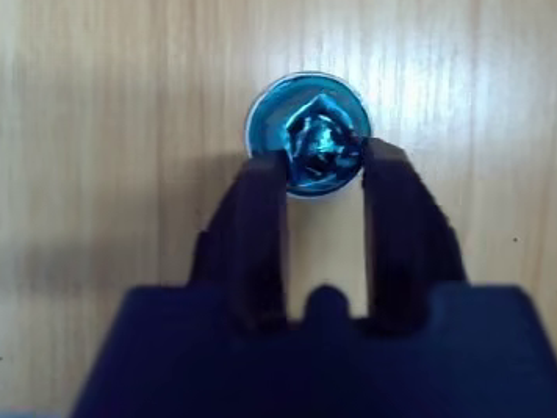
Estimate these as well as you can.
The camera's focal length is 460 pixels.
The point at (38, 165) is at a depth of 13.2 cm.
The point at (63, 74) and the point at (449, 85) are 10.8 cm apart.
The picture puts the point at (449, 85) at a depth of 13.2 cm.
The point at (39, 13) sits 12.5 cm from the camera.
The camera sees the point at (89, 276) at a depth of 13.9 cm.
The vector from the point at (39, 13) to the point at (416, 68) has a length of 10.4 cm.
